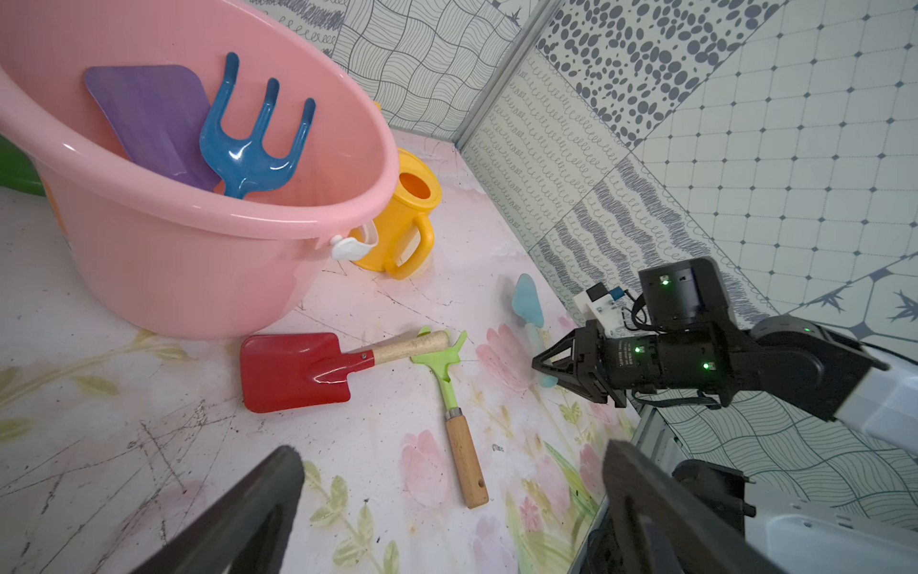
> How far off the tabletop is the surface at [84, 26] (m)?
approximately 0.15m
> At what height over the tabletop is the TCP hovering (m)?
approximately 0.22m
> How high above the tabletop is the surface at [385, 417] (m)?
approximately 0.00m
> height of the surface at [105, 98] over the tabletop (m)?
approximately 0.12m
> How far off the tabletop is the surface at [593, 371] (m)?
approximately 0.12m
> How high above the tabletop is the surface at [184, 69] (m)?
approximately 0.13m
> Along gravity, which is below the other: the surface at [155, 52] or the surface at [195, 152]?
the surface at [195, 152]
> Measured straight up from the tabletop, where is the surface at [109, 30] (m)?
approximately 0.15m
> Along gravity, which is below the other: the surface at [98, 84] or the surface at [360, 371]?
the surface at [360, 371]
